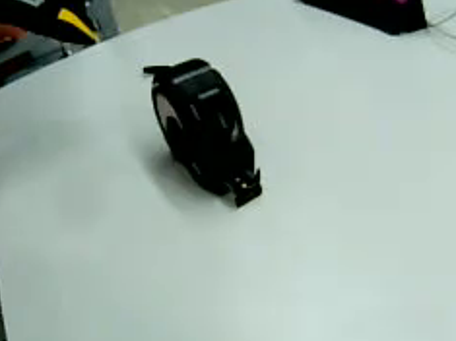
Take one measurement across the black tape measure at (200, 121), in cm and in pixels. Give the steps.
Real span ≈ 10.2 cm
Edges: (179, 64), (227, 193)
Span in the image = √((227 − 179)² + (193 − 64)²) = 138 px
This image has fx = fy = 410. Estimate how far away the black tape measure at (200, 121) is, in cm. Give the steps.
Depth = focal length × real span ÷ span in the image = 410 × 10.2 ÷ 138 = 30.3 cm
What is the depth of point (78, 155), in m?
0.39
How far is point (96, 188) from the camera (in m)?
0.33
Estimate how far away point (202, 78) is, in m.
0.29
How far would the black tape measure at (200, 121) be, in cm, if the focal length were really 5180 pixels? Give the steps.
Depth = focal length × real span ÷ span in the image = 5180 × 10.2 ÷ 138 = 382.9 cm
